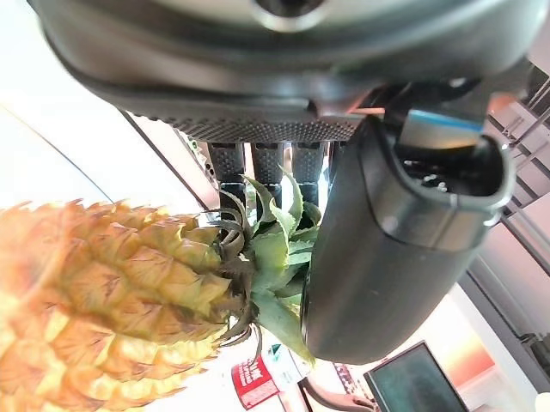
distance from the spot at [345, 278] to the spot at [145, 293] (centimetres): 8.2
the spot at [201, 287]/the spot at [345, 278] closer to camera: spot at [345, 278]
estimated depth of the spot at [27, 271] (centimetres): 9.8
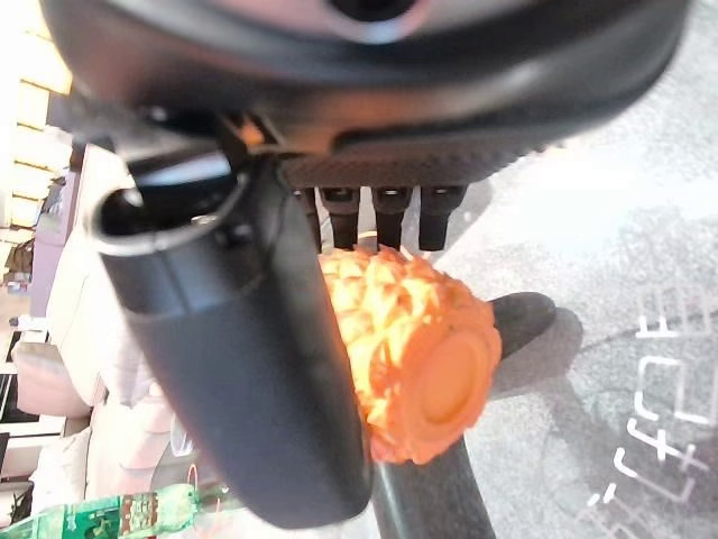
distance from the spot at [383, 147] to the spot at [571, 297] (centimetres): 55.7
estimated depth of the spot at [232, 293] (centimetres): 5.5
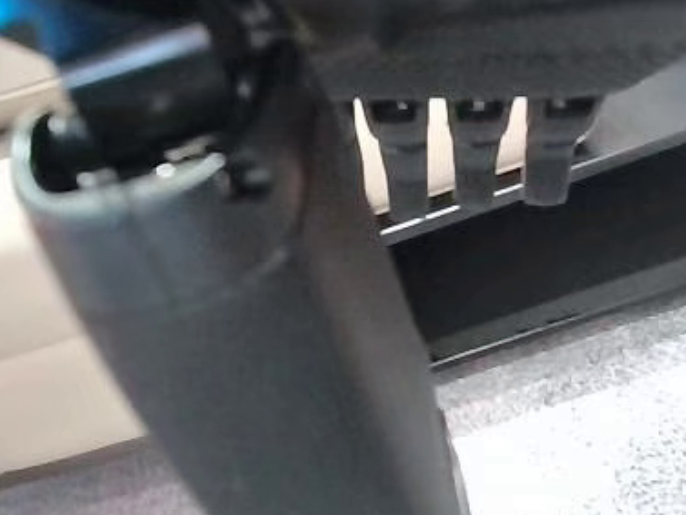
distance from the spot at [672, 241] to the spot at [171, 452] (centimetres): 62.4
estimated depth of the spot at [51, 130] (centimetres): 7.1
